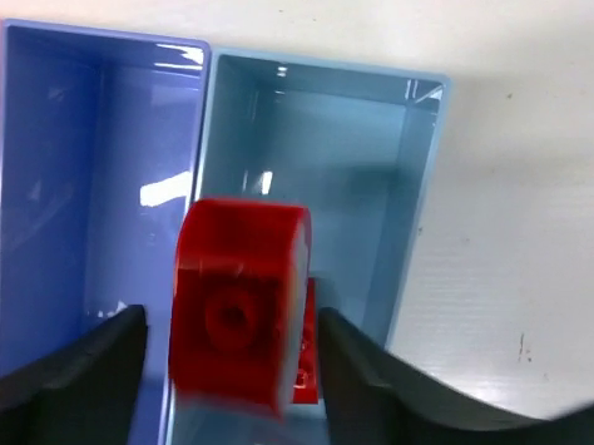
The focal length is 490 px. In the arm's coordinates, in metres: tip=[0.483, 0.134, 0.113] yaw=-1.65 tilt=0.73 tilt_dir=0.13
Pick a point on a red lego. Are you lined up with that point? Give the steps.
Red lego: pixel (242, 248)
Where the gripper would land if lowered vertically: (229, 317)
Offset right in the picture ≈ 0.006 m
Offset up in the picture ≈ 0.024 m
Picture right, in the arm's axes = (cos(yaw), sin(yaw)) = (cos(-1.65), sin(-1.65)) = (-0.079, -0.997)
Picture up, in the arm's axes = (-sin(yaw), cos(yaw)) = (0.997, -0.079)
Move = offset right × picture right + offset up × picture up = 0.006 × (-0.079, -0.997) + 0.024 × (0.997, -0.079) = (0.023, -0.008) m
Target = tip + move = (0.483, 0.134) + (0.023, -0.008) = (0.506, 0.126) m
Length of the move = √(0.023² + (-0.008)²) = 0.024 m
Lined up (within 0.02 m)? 0.024 ≥ 0.02, so no
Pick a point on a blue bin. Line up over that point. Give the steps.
Blue bin: pixel (103, 107)
Where the gripper would land if lowered vertically: (229, 317)
Offset right in the picture ≈ -0.082 m
Offset up in the picture ≈ 0.075 m
Picture right, in the arm's axes = (cos(yaw), sin(yaw)) = (cos(-1.65), sin(-1.65)) = (-0.079, -0.997)
Picture up, in the arm's axes = (-sin(yaw), cos(yaw)) = (0.997, -0.079)
Move = offset right × picture right + offset up × picture up = -0.082 × (-0.079, -0.997) + 0.075 × (0.997, -0.079) = (0.081, 0.076) m
Target = tip + move = (0.483, 0.134) + (0.081, 0.076) = (0.564, 0.210) m
Length of the move = √(0.081² + 0.076²) = 0.111 m
Already lined up (within 0.02 m)? 0.111 ≥ 0.02, so no
